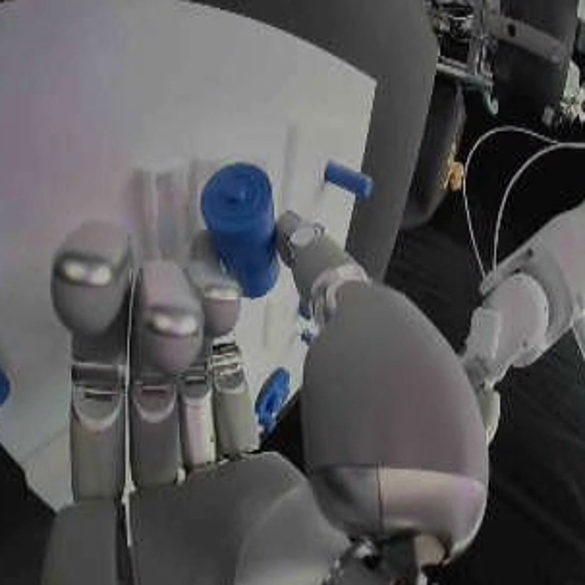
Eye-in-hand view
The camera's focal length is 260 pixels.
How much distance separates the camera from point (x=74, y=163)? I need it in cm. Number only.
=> 7.5
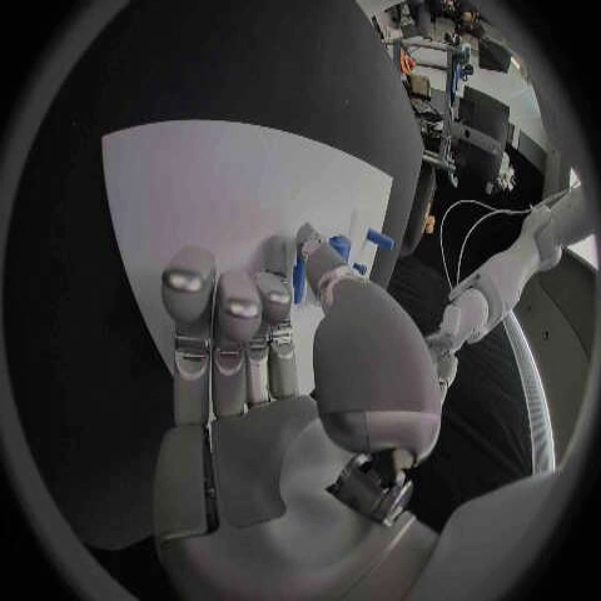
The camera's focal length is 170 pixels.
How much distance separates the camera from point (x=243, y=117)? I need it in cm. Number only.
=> 7.4
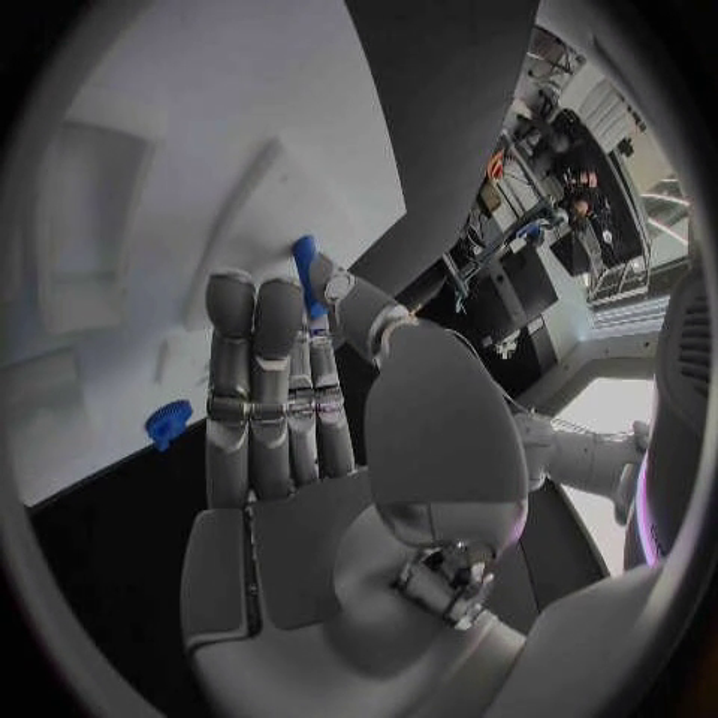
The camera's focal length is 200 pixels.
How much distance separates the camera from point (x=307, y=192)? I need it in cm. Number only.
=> 9.7
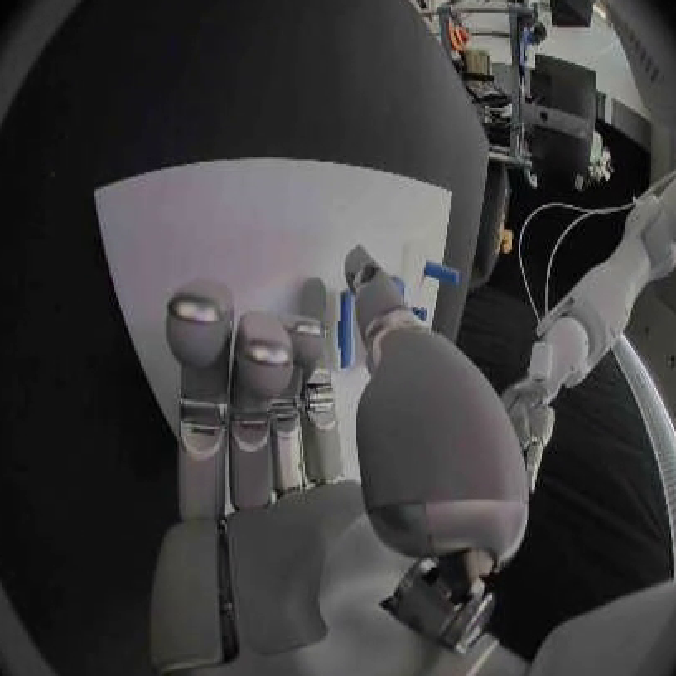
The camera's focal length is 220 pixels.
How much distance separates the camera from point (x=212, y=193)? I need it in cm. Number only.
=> 8.1
